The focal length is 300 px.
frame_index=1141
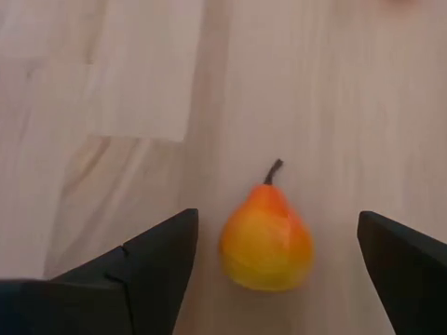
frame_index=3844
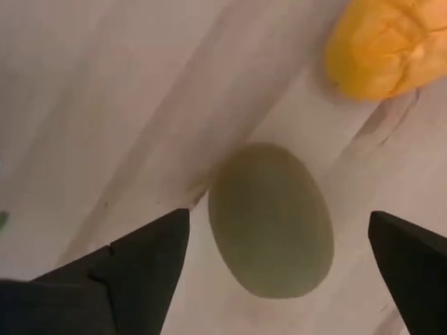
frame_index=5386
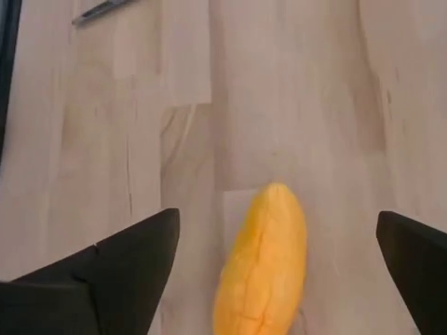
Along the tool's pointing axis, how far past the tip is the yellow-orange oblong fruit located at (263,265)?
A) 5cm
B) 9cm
A)
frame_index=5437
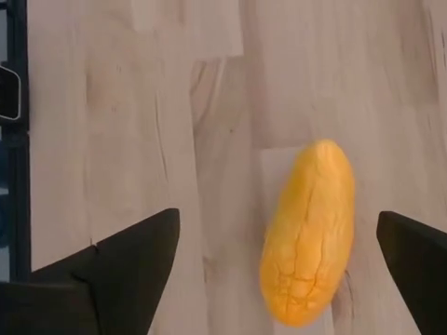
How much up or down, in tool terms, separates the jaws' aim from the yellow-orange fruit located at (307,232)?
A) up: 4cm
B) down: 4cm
B)
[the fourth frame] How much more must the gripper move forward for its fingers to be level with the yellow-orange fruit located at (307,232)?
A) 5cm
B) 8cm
A)
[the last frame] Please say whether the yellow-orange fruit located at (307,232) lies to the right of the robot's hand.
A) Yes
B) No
A)
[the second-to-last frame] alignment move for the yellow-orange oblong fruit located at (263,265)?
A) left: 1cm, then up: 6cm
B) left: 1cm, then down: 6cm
B)
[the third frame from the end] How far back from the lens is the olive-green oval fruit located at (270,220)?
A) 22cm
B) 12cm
B)
